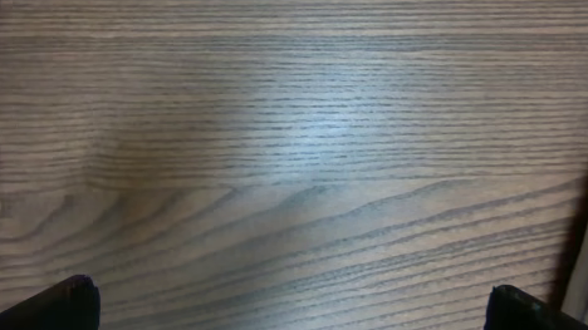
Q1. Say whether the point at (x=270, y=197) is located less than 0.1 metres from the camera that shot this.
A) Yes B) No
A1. B)

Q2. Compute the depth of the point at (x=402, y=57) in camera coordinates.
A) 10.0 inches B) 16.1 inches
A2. A)

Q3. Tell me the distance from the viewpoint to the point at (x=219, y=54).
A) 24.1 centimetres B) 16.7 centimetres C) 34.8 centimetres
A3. A)

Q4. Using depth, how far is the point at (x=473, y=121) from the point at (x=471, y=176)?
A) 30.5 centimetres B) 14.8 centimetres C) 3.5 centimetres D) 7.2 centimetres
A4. C)

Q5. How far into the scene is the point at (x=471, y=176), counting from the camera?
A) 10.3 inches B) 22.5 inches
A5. A)

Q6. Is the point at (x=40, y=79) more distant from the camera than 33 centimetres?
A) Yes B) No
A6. B)

